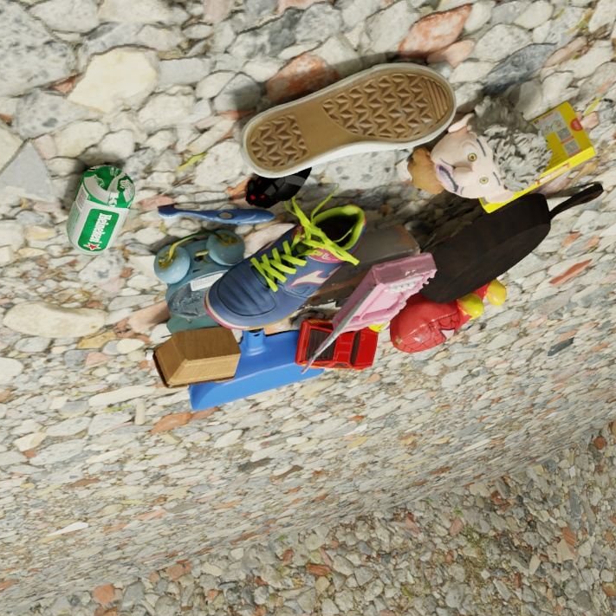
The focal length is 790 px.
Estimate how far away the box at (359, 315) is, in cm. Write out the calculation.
Edges: (421, 253), (307, 370)
Real size across the view ~ 22.2 cm
Size in pixels = sqrt((421 - 307)**2 + (370 - 253)**2) = 163 px
Depth = focal length * real size / size in pixels = 790 * 22.2 / 163 = 107.6 cm
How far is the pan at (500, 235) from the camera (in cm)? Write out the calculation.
Edges: (422, 295), (598, 182)
Real size across the view ~ 30.8 cm
Size in pixels = sqrt((598 - 422)**2 + (295 - 182)**2) = 209 px
Depth = focal length * real size / size in pixels = 790 * 30.8 / 209 = 116.4 cm
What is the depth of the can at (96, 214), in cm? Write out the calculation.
Edges: (114, 166), (83, 253)
Real size across the view ~ 9.5 cm
Size in pixels = sqrt((114 - 83)**2 + (253 - 166)**2) = 92 px
Depth = focal length * real size / size in pixels = 790 * 9.5 / 92 = 81.6 cm
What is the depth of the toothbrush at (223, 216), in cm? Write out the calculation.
Edges: (158, 212), (274, 218)
Real size across the view ~ 13.4 cm
Size in pixels = sqrt((274 - 158)**2 + (218 - 212)**2) = 116 px
Depth = focal length * real size / size in pixels = 790 * 13.4 / 116 = 91.3 cm
